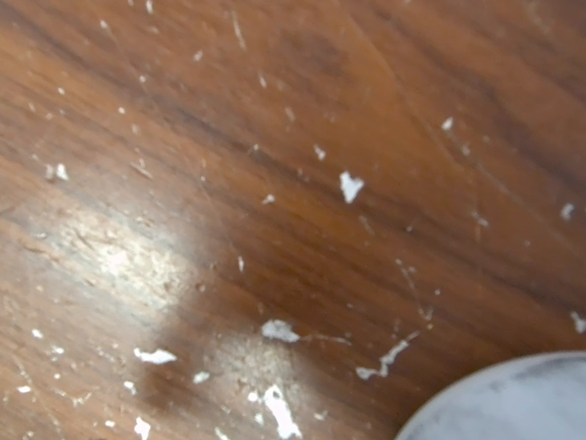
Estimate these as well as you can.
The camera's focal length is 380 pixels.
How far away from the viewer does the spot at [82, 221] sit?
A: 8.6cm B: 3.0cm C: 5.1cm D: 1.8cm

A

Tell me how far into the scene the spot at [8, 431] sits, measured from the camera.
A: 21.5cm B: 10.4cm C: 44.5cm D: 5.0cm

B

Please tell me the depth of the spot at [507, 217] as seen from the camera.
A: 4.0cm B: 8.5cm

B

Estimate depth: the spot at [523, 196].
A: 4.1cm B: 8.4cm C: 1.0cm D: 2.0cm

B

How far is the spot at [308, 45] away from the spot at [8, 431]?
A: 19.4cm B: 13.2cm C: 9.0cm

B

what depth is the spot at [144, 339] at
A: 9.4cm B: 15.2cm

A

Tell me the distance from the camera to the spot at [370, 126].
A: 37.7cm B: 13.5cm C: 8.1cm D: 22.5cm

C

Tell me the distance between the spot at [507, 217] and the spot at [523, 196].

0.5cm

